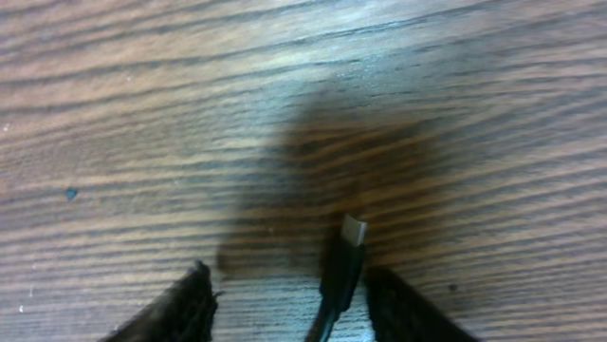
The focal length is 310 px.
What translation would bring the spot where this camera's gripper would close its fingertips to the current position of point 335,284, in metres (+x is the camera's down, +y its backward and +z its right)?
(0.001, -0.002, 0.011)

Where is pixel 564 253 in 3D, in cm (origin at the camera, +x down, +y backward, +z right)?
(2.4, -8.7, 7.6)

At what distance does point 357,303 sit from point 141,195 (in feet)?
0.27

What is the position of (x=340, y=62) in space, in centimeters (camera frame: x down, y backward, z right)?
(-3.0, -8.8, 1.1)

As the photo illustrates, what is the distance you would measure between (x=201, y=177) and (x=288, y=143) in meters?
0.03

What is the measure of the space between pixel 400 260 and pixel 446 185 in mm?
27

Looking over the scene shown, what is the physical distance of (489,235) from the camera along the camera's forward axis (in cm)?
9.0

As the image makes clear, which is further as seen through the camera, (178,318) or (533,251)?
(533,251)

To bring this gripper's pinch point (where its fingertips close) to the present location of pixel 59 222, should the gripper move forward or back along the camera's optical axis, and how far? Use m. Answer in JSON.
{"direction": "forward", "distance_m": 0.018}

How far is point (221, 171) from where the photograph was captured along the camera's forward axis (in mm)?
99

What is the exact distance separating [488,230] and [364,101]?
0.05 metres

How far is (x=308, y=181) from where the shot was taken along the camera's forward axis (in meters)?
0.10

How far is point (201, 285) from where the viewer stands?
0.08 meters

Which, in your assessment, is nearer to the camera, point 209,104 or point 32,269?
point 209,104

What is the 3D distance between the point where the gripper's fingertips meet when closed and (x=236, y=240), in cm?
2.5

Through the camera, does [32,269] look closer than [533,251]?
No

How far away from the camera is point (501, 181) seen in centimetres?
8.6

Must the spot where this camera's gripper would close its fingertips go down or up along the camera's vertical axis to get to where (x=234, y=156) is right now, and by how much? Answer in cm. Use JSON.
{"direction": "up", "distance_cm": 3.9}

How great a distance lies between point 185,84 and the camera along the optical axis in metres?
0.10

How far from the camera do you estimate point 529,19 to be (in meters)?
0.08

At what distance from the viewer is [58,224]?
4.43 inches

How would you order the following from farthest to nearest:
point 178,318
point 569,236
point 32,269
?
point 32,269, point 569,236, point 178,318

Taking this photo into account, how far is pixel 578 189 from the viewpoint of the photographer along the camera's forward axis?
0.275ft

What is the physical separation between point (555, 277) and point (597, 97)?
5.1cm

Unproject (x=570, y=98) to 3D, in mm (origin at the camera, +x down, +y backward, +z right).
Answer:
(-19, -80, 71)

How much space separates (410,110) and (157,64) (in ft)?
0.26

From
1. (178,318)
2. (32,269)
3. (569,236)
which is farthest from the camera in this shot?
(32,269)
